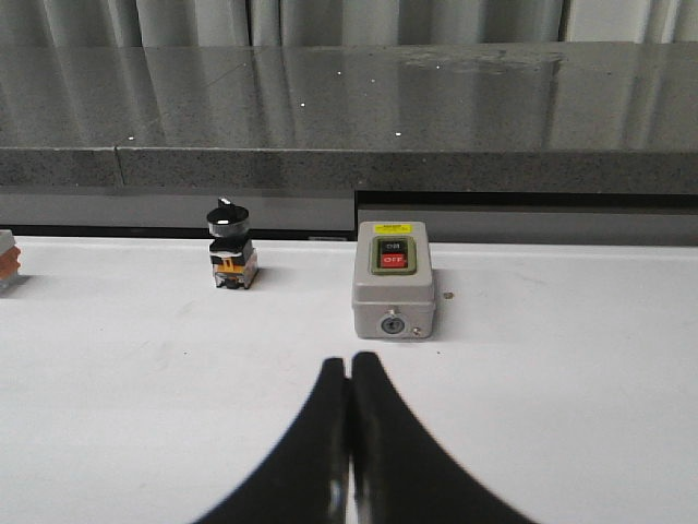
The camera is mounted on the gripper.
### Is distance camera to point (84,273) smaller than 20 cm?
no

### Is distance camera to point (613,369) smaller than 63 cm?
yes

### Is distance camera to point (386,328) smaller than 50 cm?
yes

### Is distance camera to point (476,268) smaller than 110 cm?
yes

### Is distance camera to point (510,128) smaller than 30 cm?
no

